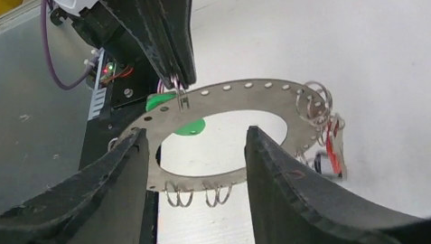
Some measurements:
Operator: how far away is the surface at (236, 7) from the camera in this shot
Report lengths in cm. Leave out the unit.
Robot: 57.6
Operator: distance from camera to the surface at (289, 236) (cm)? Leave out the unit.
Robot: 7.9
Operator: How distant is the surface at (269, 30) from the surface at (236, 7) (cm)? Leave out the unit.
Robot: 8.1
